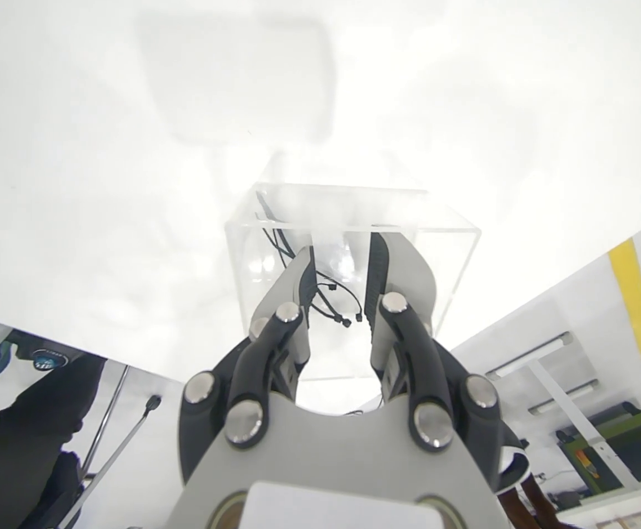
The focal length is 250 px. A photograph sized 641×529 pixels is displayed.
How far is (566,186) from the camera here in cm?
12.2

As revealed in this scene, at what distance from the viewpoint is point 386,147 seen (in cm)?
10.9

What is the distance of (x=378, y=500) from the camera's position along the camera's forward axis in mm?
48

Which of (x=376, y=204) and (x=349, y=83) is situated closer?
(x=349, y=83)

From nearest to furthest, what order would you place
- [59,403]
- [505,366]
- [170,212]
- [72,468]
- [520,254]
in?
[170,212] → [520,254] → [59,403] → [72,468] → [505,366]

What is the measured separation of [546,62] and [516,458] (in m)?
2.24

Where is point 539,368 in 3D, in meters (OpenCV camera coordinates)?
(1.191, 0.557, 1.290)

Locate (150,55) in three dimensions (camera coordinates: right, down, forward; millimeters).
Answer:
(-61, -76, 90)

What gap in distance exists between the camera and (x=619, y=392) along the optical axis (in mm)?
1656

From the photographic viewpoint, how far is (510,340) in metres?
1.26

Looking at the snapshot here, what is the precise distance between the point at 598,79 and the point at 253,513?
19.0 cm

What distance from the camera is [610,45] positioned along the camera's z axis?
0.09 meters

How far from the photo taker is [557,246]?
14.5cm

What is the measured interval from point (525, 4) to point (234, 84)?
11.5 cm

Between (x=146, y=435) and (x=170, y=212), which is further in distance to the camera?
(x=146, y=435)

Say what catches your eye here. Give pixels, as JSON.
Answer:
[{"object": "small clear box", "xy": [352, 213]}]

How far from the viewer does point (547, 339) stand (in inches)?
50.05

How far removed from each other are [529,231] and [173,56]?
19.5 centimetres
